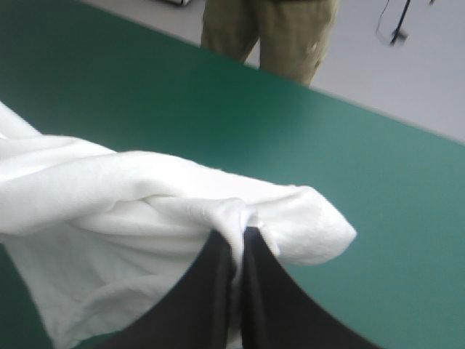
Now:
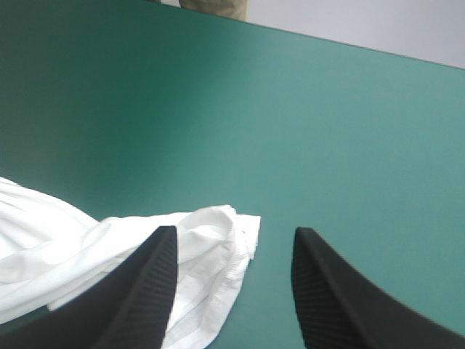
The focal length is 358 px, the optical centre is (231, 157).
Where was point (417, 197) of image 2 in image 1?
[439, 226]
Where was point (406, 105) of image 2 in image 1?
[439, 160]
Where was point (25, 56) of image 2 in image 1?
[162, 73]
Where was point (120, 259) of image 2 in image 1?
[215, 219]
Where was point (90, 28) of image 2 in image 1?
[208, 63]
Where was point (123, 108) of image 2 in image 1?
[226, 121]
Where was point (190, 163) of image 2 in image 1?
[270, 167]
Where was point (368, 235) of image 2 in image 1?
[397, 244]
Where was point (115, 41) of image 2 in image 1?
[225, 75]
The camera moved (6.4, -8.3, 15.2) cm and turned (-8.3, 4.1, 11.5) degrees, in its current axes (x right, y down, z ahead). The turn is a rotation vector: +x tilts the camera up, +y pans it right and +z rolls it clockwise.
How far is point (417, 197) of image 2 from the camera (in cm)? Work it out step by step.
Match in image 1: (439, 226)
Lens distortion: small
With the camera's turn undone = (439, 226) rotated by (8.3, -4.1, -11.5) degrees = (408, 134)
Parallax in y = 134 - 197 = -63 px
Pixels from centre = 134 - 157 = -23 px
Depth = (focal length * move down - pixels from centre * move ahead) / parallax = (358 * (-8.3) - (-23) * 15.2) / (-63) = (-2971.4 - (-349.6)) / (-63) = -2621.8 / (-63) = 41.6 cm
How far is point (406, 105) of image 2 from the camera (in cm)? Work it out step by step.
Match in image 1: (439, 160)
Lens distortion: small
With the camera's turn undone = (439, 160) rotated by (8.3, -4.1, -11.5) degrees = (401, 71)
Parallax in y = 71 - 105 = -34 px
Pixels from centre = 71 - 157 = -86 px
Depth = (focal length * move down - pixels from centre * move ahead) / parallax = (358 * (-8.3) - (-86) * 15.2) / (-34) = (-2971.4 - (-1307.2)) / (-34) = -1664.2 / (-34) = 48.9 cm
